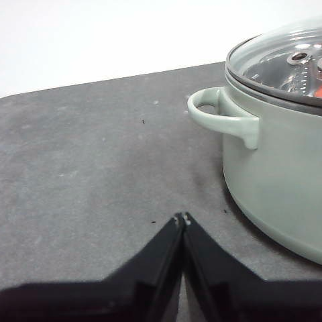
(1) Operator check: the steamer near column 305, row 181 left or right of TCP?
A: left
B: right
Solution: B
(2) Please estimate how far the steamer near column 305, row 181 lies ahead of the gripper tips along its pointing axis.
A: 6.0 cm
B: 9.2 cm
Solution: A
